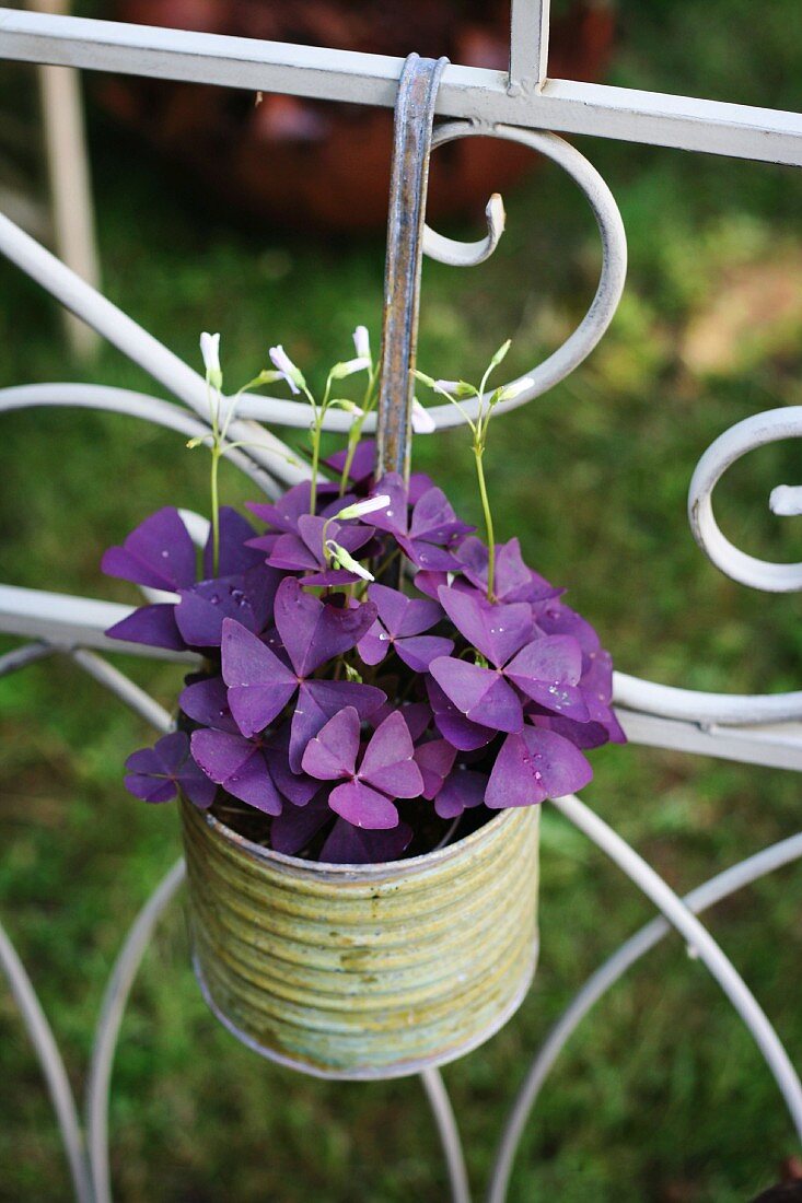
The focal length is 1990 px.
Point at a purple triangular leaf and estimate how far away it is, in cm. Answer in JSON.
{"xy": [253, 678], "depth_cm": 71.0}
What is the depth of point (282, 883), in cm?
71.5
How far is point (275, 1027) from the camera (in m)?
0.772
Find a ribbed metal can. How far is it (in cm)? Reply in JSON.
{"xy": [365, 947], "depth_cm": 73.1}
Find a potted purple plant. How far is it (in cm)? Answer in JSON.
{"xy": [362, 743], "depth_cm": 76.0}
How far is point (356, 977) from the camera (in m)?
0.742
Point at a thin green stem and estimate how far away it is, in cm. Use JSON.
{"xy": [487, 520], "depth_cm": 69.3}
